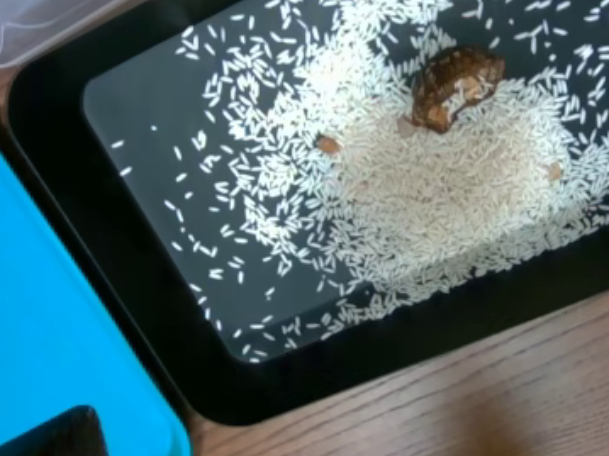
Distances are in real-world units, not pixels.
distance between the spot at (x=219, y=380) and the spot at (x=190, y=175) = 10.8 centimeters.
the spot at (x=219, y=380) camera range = 29.4 centimeters.
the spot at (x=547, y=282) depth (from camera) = 25.7 centimeters.
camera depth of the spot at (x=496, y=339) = 28.5 centimeters.
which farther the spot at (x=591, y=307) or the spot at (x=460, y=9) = The spot at (x=591, y=307).
